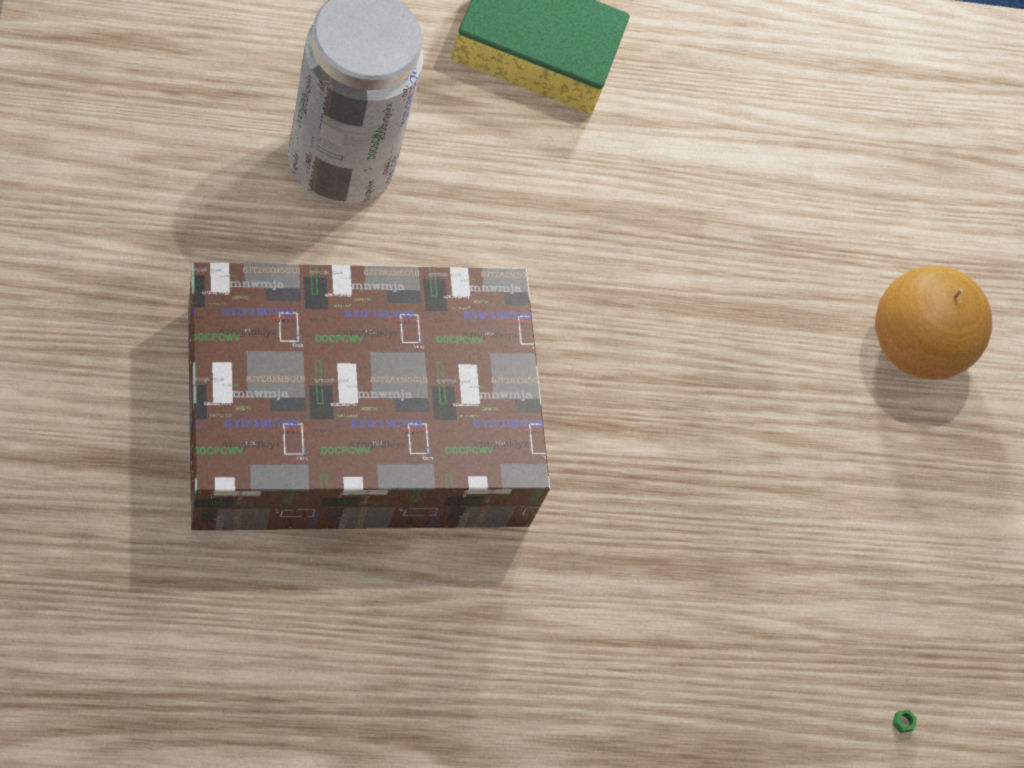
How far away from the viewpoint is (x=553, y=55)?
4.254ft

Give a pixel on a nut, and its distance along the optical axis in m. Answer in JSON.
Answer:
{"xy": [910, 718], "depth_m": 1.160}

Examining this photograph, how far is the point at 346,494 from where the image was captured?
109.4 cm

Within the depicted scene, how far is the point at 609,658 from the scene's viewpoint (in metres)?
1.14

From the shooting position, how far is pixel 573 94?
131.1cm

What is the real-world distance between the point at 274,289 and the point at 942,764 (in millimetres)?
518

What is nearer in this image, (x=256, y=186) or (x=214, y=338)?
(x=214, y=338)

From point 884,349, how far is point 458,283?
0.31m

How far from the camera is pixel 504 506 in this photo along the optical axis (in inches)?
44.67

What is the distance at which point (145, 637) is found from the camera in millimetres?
1090

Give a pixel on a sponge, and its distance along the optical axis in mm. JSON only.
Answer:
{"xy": [544, 45], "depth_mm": 1299}

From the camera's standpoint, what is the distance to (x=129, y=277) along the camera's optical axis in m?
1.19

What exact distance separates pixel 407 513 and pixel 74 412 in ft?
0.72

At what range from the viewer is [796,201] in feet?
4.36

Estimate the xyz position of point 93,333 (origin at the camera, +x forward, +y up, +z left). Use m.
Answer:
(1.171, 0.032, 0.269)

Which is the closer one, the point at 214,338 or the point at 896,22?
the point at 214,338

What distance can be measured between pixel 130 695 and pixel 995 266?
69.2 centimetres

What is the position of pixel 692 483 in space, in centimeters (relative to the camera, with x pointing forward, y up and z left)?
(120.8, -6.6, -12.0)

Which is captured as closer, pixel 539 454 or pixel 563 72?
pixel 539 454
